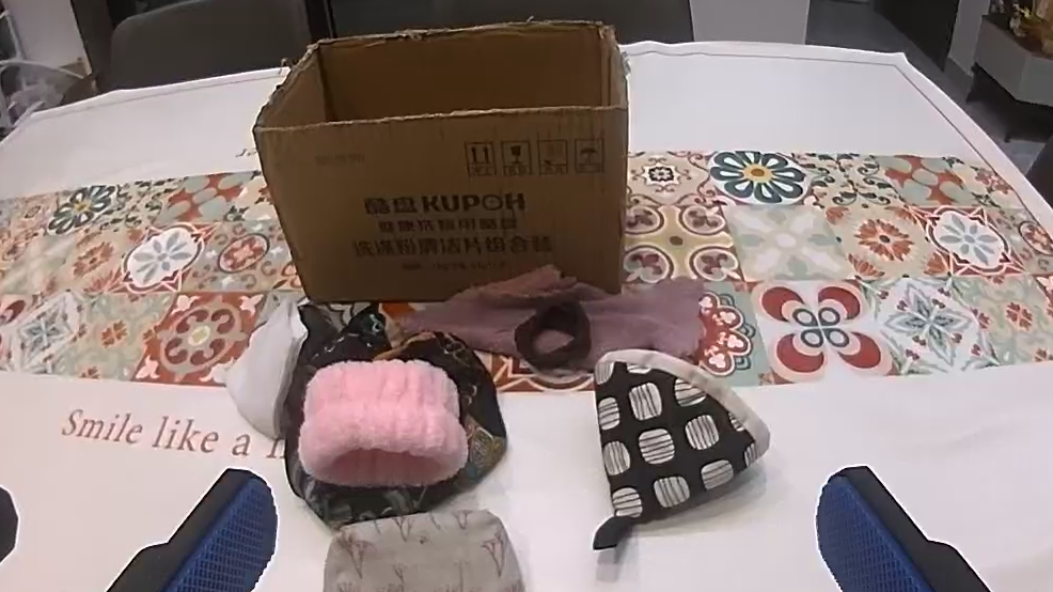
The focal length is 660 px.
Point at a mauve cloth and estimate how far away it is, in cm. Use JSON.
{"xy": [645, 313], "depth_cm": 44.3}
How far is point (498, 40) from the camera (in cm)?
48.4
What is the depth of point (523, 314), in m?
0.445
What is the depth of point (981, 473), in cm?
33.3
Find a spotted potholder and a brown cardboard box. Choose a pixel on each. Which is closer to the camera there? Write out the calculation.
Spotted potholder: pixel (675, 434), depth ≈ 32.9 cm
Brown cardboard box: pixel (426, 165), depth ≈ 39.1 cm
Comparison: 32.9 < 39.1
Closer to the camera: spotted potholder
